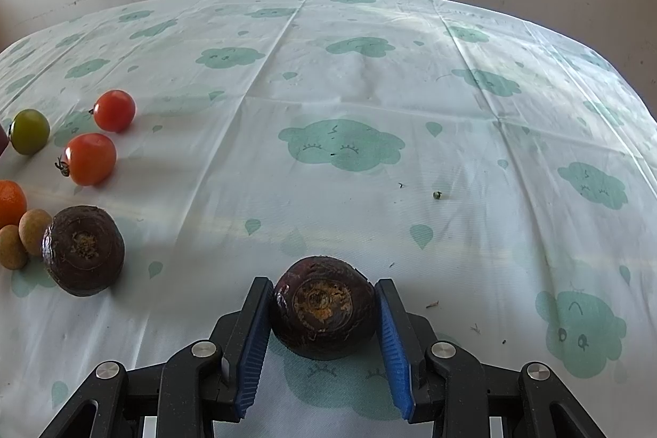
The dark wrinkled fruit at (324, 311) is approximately 1.4 inches in width.
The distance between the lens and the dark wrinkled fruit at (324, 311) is 4.0 inches.
